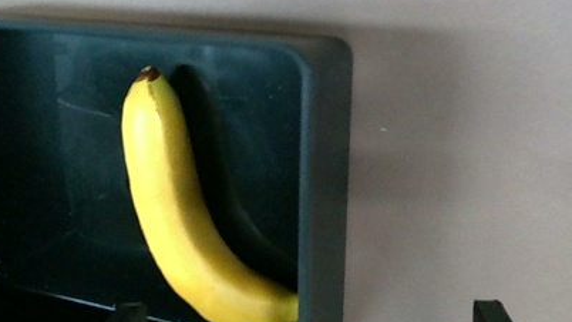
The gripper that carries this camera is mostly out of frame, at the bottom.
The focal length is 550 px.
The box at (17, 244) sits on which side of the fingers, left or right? left
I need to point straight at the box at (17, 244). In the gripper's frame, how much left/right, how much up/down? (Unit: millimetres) 243 to the left / 73 down
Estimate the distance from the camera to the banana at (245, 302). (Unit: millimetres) 337
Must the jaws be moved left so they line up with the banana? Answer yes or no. yes
